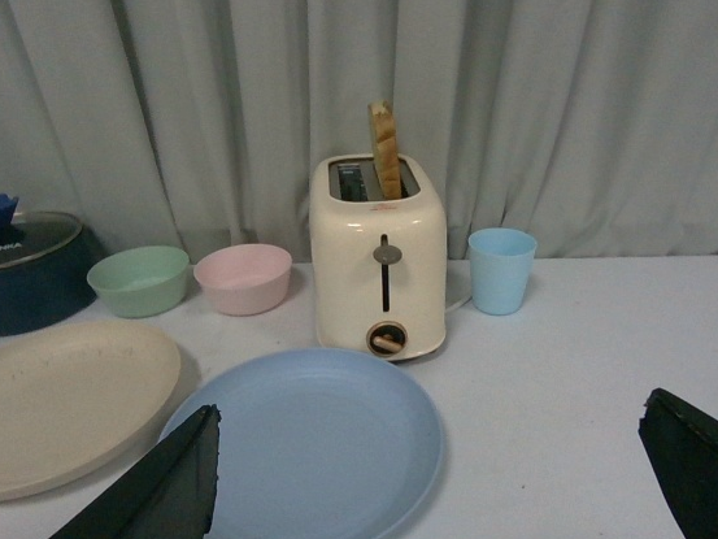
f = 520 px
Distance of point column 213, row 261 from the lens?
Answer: About 67.0 cm.
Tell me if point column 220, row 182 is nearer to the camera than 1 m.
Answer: Yes.
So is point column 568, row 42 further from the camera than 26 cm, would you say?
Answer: Yes.
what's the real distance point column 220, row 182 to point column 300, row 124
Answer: About 12.6 cm.
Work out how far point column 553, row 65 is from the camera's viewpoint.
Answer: About 56.7 cm.
